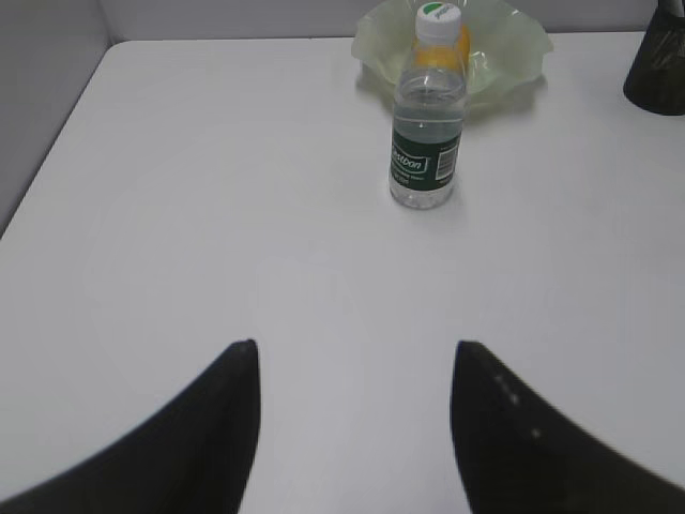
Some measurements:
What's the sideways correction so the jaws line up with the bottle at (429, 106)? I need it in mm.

right by 62mm

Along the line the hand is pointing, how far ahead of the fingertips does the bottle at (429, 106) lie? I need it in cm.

approximately 31.5cm

